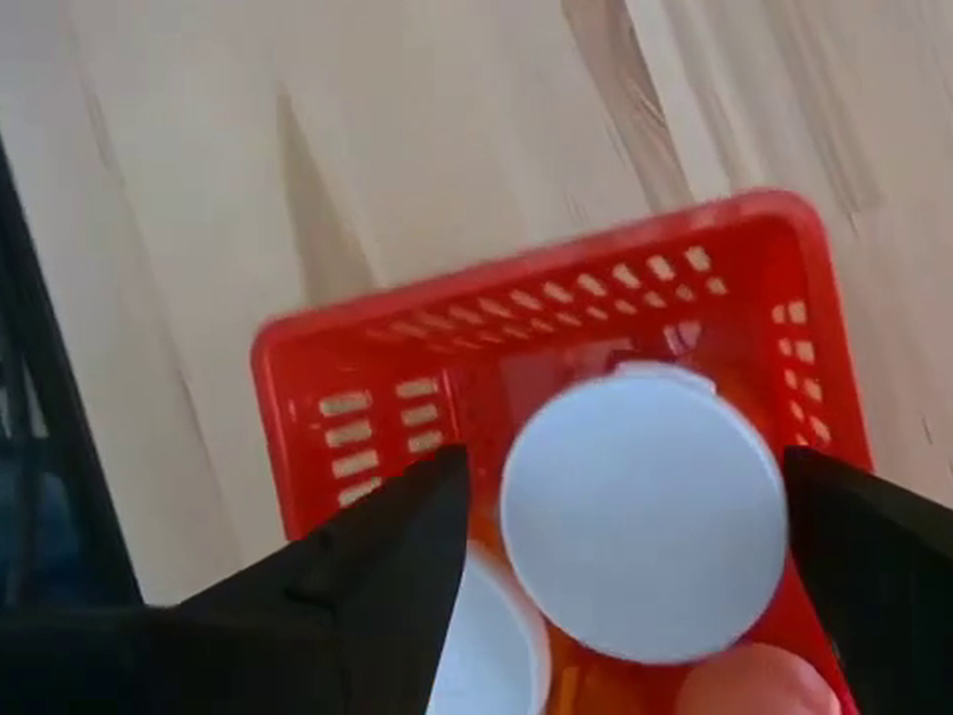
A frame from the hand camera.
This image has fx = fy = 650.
From the viewpoint of someone looking out from the camera, is the white-capped bottle at (646, 505) on their right or left?
=> Right
Sorting detections by x ascending, would the white-capped bottle at (646, 505) come after or before an object sitting exactly at the image centre?
=> After
